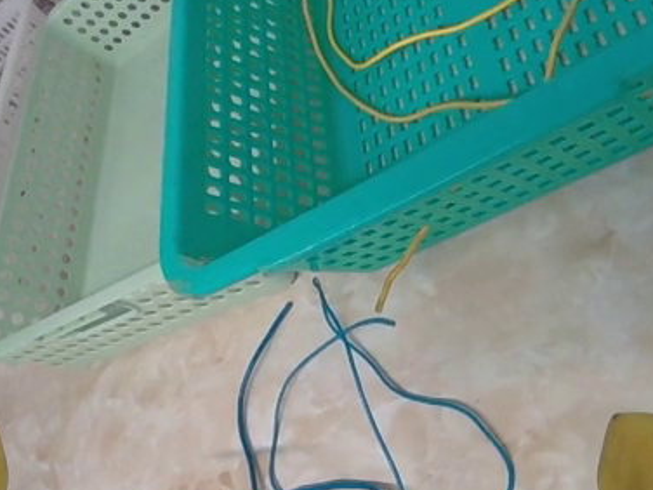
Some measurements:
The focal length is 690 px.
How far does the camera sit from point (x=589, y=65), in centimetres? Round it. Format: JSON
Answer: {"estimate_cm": 19}
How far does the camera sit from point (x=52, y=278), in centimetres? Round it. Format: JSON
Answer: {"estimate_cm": 55}
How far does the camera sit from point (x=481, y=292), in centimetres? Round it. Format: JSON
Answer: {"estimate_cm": 31}
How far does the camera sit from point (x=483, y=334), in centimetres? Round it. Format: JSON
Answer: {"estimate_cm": 31}
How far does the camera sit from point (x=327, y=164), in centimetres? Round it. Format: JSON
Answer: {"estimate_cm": 38}
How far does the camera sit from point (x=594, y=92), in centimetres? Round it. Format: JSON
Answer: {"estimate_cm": 19}
